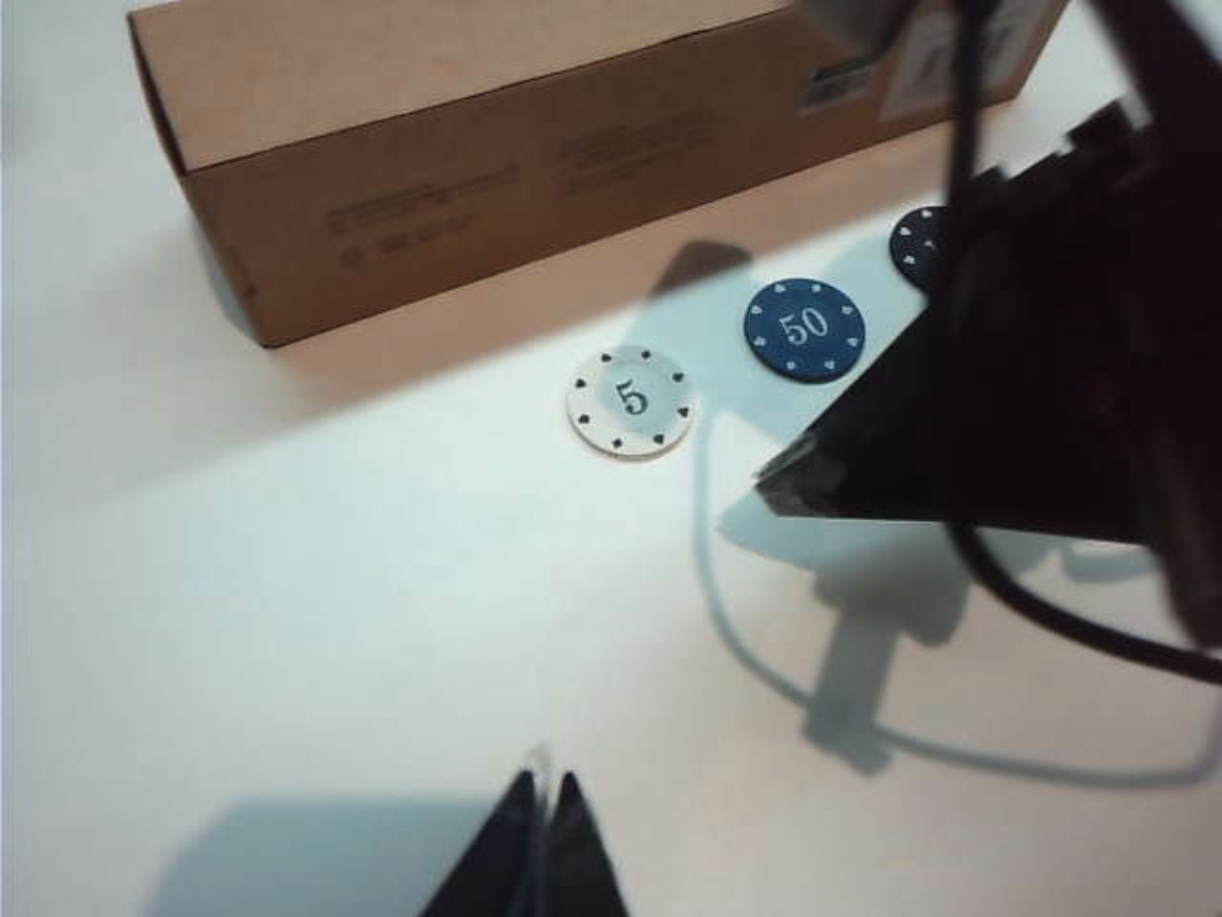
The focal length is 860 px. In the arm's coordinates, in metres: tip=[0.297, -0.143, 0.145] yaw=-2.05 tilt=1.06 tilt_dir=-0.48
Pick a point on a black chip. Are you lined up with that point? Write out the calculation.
Black chip: at (921, 241)
Spot straight below the gripper: (572, 907)
Offset right in the image ≈ 0.106 m
Offset up in the image ≈ 0.202 m
Image right, in the arm's axes = (cos(yaw), sin(yaw)) = (cos(-2.05), sin(-2.05)) = (-0.461, -0.887)
Image up, in the arm's axes = (-sin(yaw), cos(yaw)) = (0.887, -0.461)
Move = offset right * image right + offset up * image up = 0.106 * (-0.461, -0.887) + 0.202 * (0.887, -0.461) = (0.130, -0.187) m
Target = tip + move = (0.297, -0.143) + (0.130, -0.187) = (0.427, -0.330) m
Distance to move = sqrt(0.130^2 + (-0.187)^2) = 0.228 m
Lined up (within 0.02 m)? 0.228 >= 0.02, so no
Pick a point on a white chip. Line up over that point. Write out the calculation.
White chip: at (631, 402)
Spot straight below the gripper: (572, 907)
Offset right in the image ≈ 0.009 m
Offset up in the image ≈ 0.132 m
Image right, in the arm's axes = (cos(yaw), sin(yaw)) = (cos(-2.05), sin(-2.05)) = (-0.461, -0.887)
Image up, in the arm's axes = (-sin(yaw), cos(yaw)) = (0.887, -0.461)
Move = offset right * image right + offset up * image up = 0.009 * (-0.461, -0.887) + 0.132 * (0.887, -0.461) = (0.113, -0.069) m
Target = tip + move = (0.297, -0.143) + (0.113, -0.069) = (0.410, -0.212) m
Distance to move = sqrt(0.113^2 + (-0.069)^2) = 0.132 m
Already lined up (within 0.02 m)? 0.132 >= 0.02, so no
